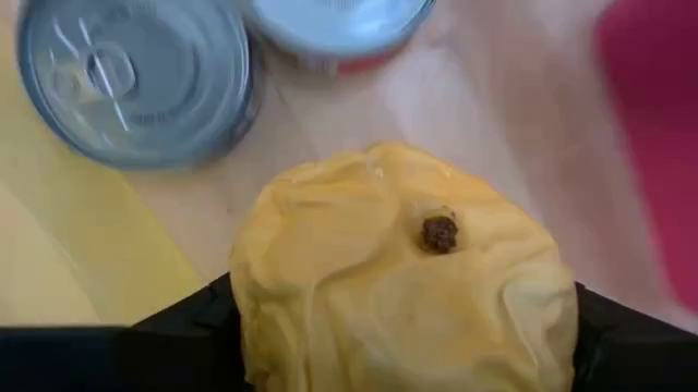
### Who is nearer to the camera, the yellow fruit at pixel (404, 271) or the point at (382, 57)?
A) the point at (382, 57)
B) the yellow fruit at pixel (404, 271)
B)

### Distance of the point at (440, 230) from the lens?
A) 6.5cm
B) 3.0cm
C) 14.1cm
A)

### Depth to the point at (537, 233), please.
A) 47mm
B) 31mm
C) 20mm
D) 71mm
D)

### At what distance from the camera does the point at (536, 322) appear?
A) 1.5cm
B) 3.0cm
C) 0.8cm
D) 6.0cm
D)

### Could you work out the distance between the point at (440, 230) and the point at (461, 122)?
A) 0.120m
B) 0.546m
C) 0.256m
A)

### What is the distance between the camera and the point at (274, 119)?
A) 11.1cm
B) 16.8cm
B)

